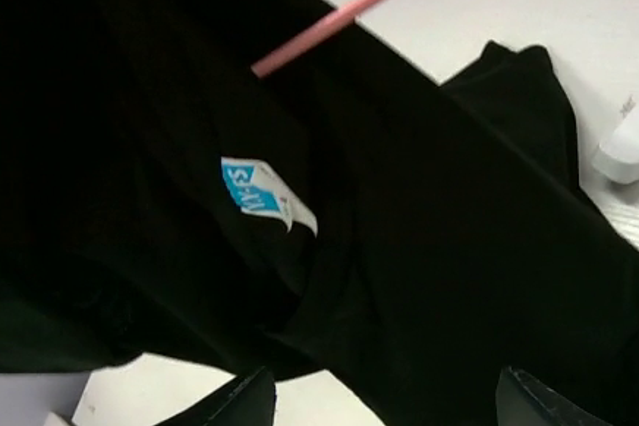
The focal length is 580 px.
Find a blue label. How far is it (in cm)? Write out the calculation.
Pixel: (264, 192)
Opposite edges: (249, 214), (284, 183)
Apparent size = sqrt((284 - 249)^2 + (214 - 183)^2) = 47 px
True size ≈ 1.4 cm
Distance from the camera = focal length * true size / apparent size = 580 * 1.4 / 47 = 17.3 cm
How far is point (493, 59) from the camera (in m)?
0.430
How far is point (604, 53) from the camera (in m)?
0.405
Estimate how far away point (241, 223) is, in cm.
17.0
